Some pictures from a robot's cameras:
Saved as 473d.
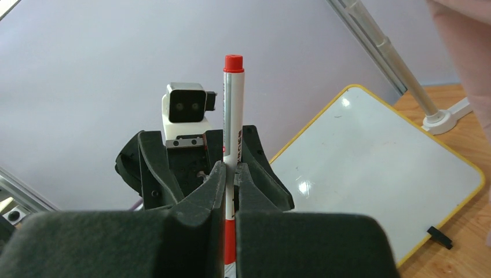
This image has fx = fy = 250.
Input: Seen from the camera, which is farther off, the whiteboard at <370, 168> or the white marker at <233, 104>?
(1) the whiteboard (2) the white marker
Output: (1) the whiteboard
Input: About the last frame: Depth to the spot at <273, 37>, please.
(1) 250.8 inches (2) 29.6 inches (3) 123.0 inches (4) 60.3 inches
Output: (2) 29.6 inches
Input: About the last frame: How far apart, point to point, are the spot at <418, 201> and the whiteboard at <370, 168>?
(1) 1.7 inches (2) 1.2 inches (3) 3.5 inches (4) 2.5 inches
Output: (3) 3.5 inches
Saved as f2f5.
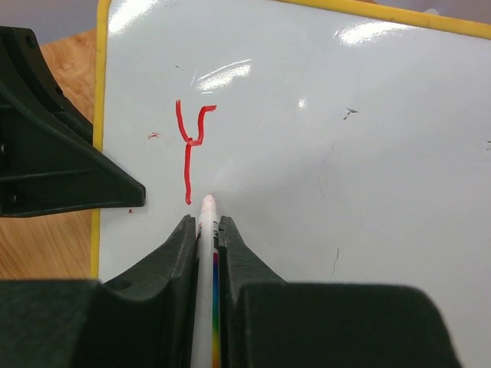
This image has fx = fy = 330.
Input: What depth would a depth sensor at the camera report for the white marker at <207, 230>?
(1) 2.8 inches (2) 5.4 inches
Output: (2) 5.4 inches
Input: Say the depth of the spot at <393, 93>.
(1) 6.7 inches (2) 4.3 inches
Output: (1) 6.7 inches
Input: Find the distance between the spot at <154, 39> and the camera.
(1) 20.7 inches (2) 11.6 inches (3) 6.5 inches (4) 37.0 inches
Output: (3) 6.5 inches
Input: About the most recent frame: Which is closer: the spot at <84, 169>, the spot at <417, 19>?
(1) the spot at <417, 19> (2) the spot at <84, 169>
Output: (1) the spot at <417, 19>
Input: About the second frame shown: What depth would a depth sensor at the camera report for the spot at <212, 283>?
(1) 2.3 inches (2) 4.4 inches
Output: (2) 4.4 inches
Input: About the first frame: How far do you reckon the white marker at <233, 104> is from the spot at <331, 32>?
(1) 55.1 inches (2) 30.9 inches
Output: (2) 30.9 inches
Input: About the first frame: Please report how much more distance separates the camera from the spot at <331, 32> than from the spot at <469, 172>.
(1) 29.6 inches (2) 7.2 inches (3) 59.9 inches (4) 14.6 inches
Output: (4) 14.6 inches
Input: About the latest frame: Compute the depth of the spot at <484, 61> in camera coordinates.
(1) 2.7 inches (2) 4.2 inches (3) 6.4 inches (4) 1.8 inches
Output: (3) 6.4 inches
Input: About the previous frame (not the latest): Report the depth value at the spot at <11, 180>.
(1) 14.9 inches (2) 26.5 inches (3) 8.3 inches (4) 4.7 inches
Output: (2) 26.5 inches
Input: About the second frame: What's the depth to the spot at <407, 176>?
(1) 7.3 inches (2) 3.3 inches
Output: (1) 7.3 inches
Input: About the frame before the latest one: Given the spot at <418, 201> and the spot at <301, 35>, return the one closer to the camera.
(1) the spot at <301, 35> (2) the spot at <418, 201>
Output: (2) the spot at <418, 201>
